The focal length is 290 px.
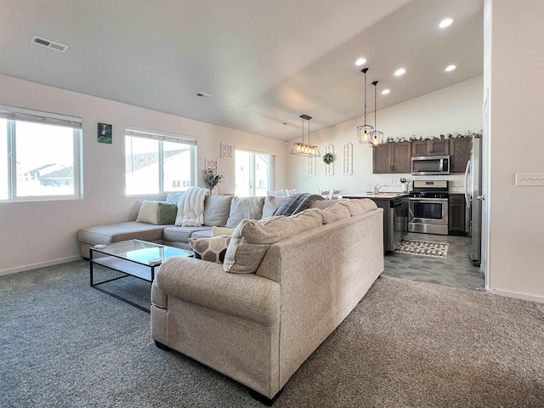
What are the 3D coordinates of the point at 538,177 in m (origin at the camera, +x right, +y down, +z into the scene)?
(2.41, -0.24, 2.60)

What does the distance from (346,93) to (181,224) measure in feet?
13.0

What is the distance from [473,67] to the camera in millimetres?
5461

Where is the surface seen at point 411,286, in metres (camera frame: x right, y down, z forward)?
(1.45, 0.86, 2.99)

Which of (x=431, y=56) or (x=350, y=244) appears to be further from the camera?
(x=431, y=56)

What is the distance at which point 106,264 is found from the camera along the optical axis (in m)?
2.84

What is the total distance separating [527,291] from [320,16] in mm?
3452

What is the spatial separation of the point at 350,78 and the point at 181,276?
15.1 ft

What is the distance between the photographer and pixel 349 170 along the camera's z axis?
760 centimetres

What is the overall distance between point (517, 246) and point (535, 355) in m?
1.25

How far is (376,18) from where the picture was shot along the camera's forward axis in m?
3.43

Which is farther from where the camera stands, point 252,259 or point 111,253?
point 111,253

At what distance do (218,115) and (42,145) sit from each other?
285 cm

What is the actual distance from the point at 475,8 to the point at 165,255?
15.5 ft

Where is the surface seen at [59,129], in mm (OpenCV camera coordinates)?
(-2878, -1005, 3883)

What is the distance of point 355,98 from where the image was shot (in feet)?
19.8

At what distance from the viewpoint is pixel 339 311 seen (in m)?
2.08

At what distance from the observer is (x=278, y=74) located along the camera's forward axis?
14.3ft

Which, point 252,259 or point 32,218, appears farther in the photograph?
point 32,218

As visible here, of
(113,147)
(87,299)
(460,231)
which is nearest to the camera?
(87,299)

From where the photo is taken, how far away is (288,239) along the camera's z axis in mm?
1560

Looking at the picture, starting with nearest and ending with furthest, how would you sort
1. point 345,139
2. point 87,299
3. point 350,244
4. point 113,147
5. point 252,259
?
point 252,259, point 350,244, point 87,299, point 113,147, point 345,139

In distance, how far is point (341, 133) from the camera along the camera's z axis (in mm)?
7715
